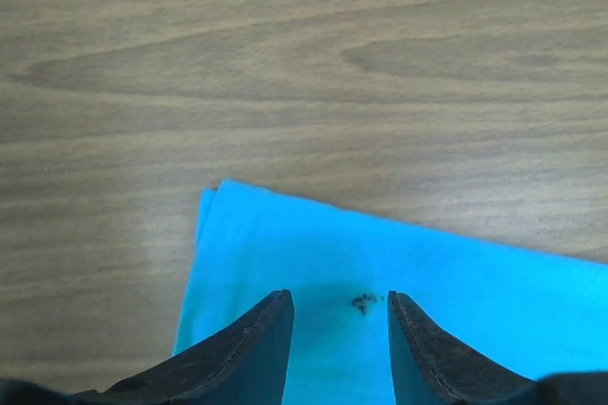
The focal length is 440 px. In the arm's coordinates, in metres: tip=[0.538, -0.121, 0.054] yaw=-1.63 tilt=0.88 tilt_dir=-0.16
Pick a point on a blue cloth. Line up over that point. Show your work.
Blue cloth: at (542, 313)
Going straight down, the gripper lands at: (333, 291)
Gap right in the image: about 0.089 m
Gap up in the image: about -0.012 m
Image right, in the arm's axes = (cos(yaw), sin(yaw)) = (cos(-1.63), sin(-1.63)) = (-0.059, -0.998)
Image up, in the arm's axes = (-sin(yaw), cos(yaw)) = (0.998, -0.059)
Move = gap right * image right + gap up * image up = 0.089 * (-0.059, -0.998) + (-0.012) * (0.998, -0.059) = (-0.017, -0.088) m
New position = tip + move = (0.538, -0.121) + (-0.017, -0.088) = (0.521, -0.209) m
Distance to move = sqrt((-0.017)^2 + (-0.088)^2) = 0.090 m
Lined up already (within 0.02 m)? 0.090 >= 0.02, so no
